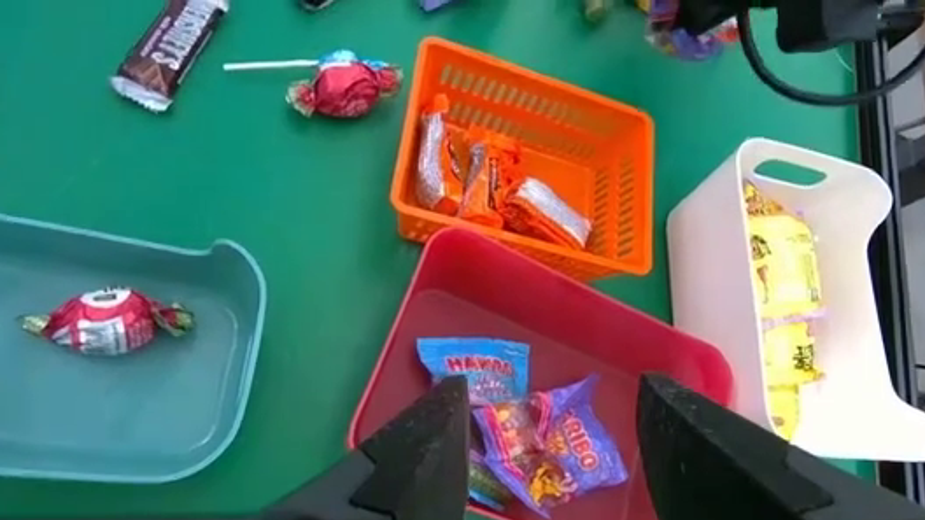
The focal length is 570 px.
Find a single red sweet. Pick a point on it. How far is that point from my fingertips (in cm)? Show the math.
Where the fingertips would meet: at (550, 410), depth ≈ 10.9 cm
Single red sweet: at (107, 323), depth ≈ 25.3 cm
Forward = object depth - fingertip depth = 25.3 - 10.9 = 14.4 cm
Right of the fingertips ≈ -18.4 cm
Down from the fingertips ≈ -1.4 cm
Total distance = sqrt(forward^2 + right^2 + down^2) = sqrt(14.4^2 + (-18.4)^2 + (-1.4)^2) = 23.4 cm
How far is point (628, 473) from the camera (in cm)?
34.4
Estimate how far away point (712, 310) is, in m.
0.350
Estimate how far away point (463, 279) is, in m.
0.322
